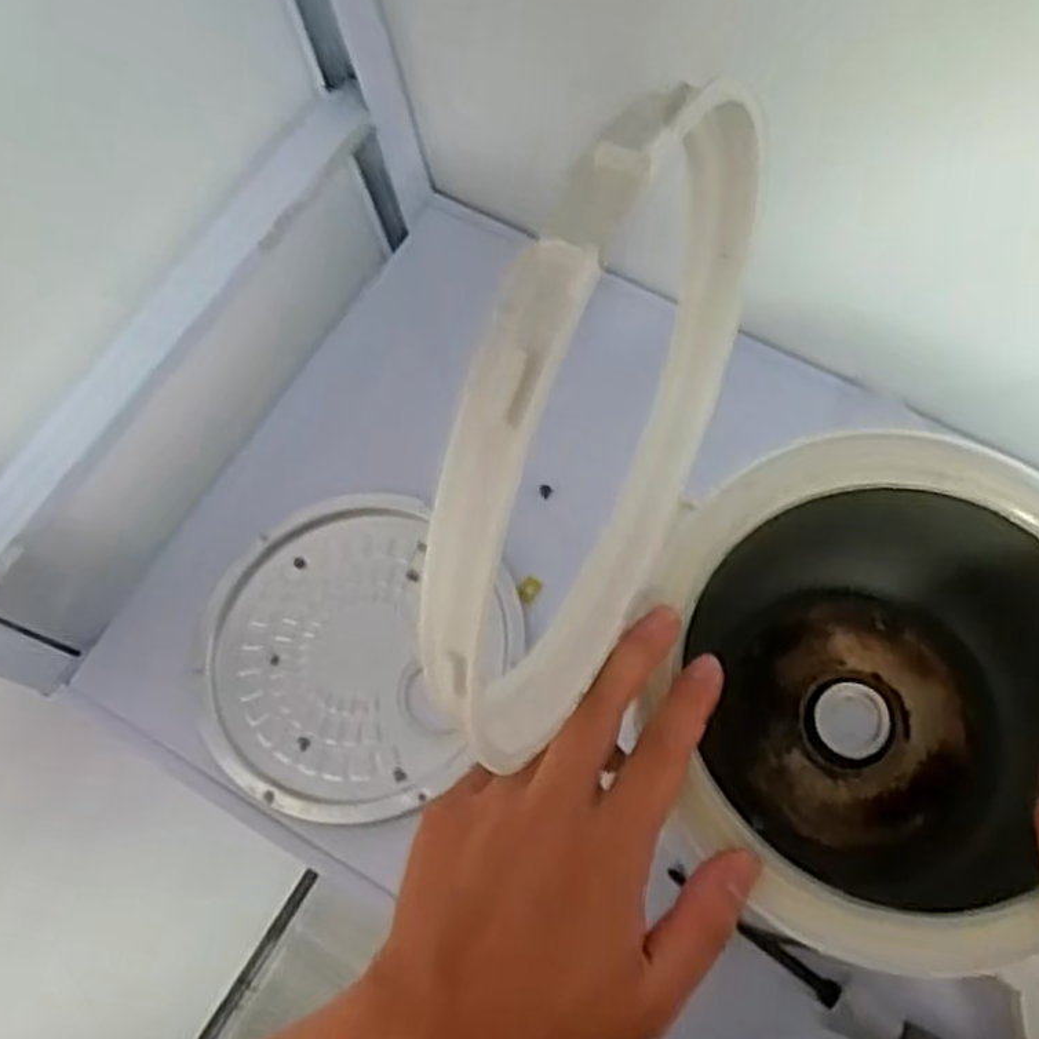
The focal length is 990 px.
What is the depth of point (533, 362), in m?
0.280
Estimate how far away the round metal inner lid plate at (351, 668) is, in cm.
56.2
